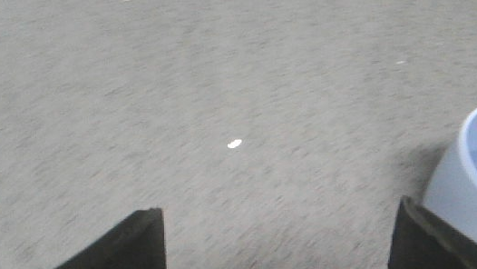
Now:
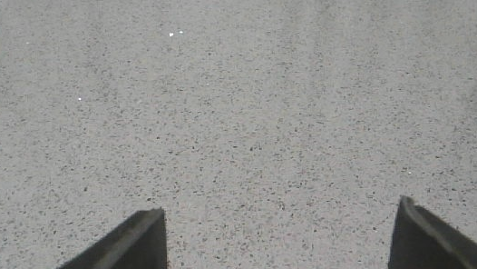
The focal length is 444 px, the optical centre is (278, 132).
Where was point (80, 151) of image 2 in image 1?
out of view
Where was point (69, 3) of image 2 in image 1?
out of view
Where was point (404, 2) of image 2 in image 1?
[290, 12]
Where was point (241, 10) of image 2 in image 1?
[70, 51]
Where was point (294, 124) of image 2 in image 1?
out of view
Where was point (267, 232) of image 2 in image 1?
out of view
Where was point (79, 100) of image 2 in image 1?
out of view
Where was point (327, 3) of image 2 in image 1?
[191, 24]
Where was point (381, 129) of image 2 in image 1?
[264, 265]
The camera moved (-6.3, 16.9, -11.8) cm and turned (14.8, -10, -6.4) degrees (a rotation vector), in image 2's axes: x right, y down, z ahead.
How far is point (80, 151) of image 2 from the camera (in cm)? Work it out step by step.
Match in image 1: out of view, so can't triangulate
Estimated depth ≈ 36.0 cm
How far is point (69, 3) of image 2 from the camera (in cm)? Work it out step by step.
Match in image 1: out of view, so can't triangulate
Estimated depth ≈ 54.7 cm
